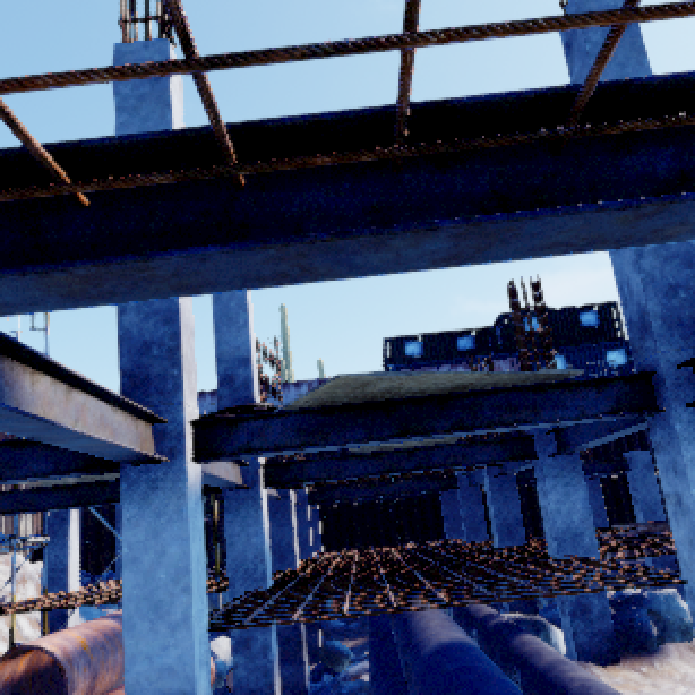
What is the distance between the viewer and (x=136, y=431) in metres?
6.19

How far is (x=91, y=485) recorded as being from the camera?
11.8 m

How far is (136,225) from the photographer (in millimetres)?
2057

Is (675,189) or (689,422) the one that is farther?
(689,422)

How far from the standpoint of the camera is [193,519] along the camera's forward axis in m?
6.66

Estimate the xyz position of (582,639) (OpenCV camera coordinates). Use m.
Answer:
(3.41, 4.21, 10.89)

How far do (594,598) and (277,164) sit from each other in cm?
1073

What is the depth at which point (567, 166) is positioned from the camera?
207 cm

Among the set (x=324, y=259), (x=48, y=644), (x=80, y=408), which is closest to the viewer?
(x=324, y=259)

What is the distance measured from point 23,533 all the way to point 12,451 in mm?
22293

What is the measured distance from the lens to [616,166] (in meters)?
2.07

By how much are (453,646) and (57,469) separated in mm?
3957

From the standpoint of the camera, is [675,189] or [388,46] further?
[675,189]

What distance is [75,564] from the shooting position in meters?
16.5

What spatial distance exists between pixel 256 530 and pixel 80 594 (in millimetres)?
5425

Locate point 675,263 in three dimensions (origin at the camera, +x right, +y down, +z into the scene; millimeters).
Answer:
(3119, -820, 6947)

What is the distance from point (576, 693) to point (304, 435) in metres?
3.31

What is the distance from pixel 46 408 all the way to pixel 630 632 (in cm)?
1019

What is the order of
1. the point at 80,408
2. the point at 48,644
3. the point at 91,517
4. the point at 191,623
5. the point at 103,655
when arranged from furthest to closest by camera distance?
1. the point at 91,517
2. the point at 103,655
3. the point at 48,644
4. the point at 191,623
5. the point at 80,408

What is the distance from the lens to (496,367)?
113 feet

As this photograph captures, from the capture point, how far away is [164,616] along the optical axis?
630cm

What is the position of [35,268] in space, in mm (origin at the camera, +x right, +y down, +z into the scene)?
(-822, -213, 1874)

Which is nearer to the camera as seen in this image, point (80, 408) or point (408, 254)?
point (408, 254)
